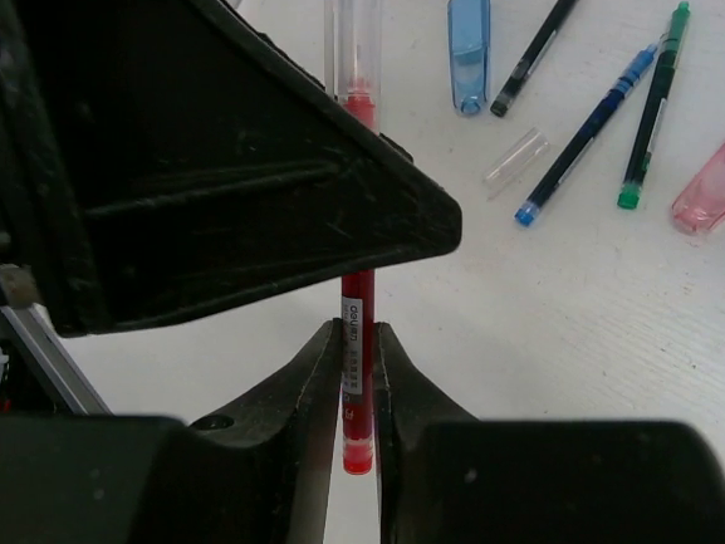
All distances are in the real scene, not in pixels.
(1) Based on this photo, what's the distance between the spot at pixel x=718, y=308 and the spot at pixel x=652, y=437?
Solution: 0.232 metres.
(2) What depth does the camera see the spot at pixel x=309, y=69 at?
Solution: 0.378 metres.
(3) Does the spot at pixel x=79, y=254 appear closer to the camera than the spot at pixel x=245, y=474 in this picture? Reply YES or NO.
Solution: NO.
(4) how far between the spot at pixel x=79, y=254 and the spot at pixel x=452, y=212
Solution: 0.077 metres.
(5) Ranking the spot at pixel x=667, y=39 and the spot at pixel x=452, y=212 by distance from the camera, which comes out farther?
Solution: The spot at pixel x=667, y=39.
